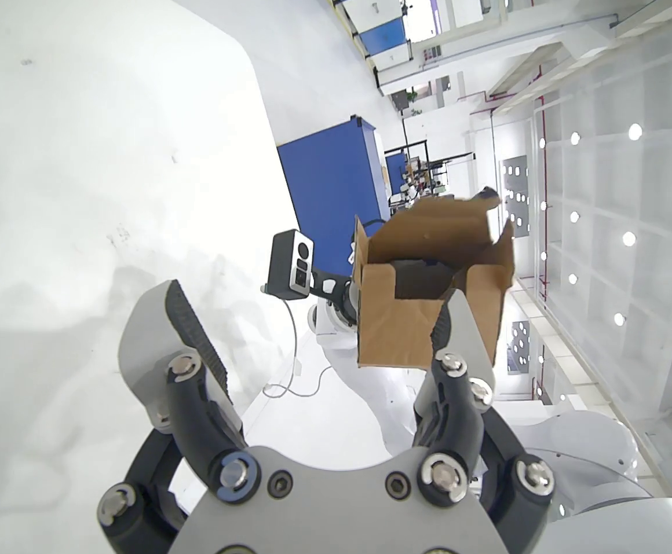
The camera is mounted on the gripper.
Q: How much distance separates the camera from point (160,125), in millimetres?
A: Roughly 349 millimetres.
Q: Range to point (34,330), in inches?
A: Roughly 8.1 inches.
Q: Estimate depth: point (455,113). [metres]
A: Roughly 6.446 metres.
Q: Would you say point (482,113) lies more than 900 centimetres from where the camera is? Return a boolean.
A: False
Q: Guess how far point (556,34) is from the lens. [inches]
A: Roughly 167.4 inches.
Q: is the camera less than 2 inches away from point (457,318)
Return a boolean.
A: False
